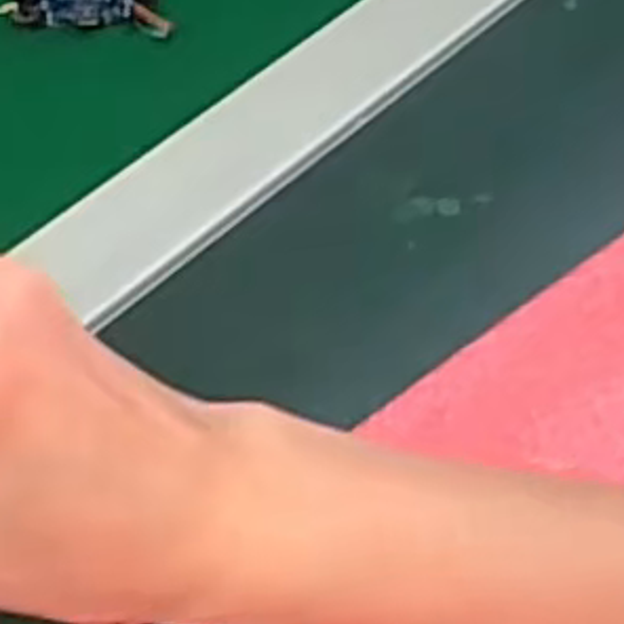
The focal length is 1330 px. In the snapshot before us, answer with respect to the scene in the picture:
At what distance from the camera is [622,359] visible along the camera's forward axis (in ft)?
1.386

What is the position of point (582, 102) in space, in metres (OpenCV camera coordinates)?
(0.104, -0.080, 0.505)

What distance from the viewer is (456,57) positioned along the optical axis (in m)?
0.500

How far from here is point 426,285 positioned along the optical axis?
45.5cm

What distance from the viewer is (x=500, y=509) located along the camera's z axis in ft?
0.986

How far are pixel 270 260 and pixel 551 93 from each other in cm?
13.4

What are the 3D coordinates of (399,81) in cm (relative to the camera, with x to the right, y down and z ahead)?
(3.3, -8.6, 49.0)

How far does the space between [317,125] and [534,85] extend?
0.292ft

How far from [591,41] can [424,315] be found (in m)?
0.147

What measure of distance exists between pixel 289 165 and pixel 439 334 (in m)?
0.079

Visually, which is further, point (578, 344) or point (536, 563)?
point (578, 344)

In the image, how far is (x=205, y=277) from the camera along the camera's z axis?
1.465 ft

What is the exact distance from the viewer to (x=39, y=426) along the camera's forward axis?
0.254 meters

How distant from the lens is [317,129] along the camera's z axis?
0.476m

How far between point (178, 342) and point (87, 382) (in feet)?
0.560

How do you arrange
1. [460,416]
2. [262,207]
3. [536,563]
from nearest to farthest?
[536,563], [460,416], [262,207]

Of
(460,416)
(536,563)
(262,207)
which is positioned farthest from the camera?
(262,207)

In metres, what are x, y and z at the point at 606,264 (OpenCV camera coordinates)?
(0.096, -0.016, 0.440)

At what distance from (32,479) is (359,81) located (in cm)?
26.9

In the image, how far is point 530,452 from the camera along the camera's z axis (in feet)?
1.320

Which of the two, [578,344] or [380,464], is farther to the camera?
[578,344]

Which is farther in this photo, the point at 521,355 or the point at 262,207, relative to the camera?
the point at 262,207

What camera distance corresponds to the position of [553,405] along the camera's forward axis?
0.410m
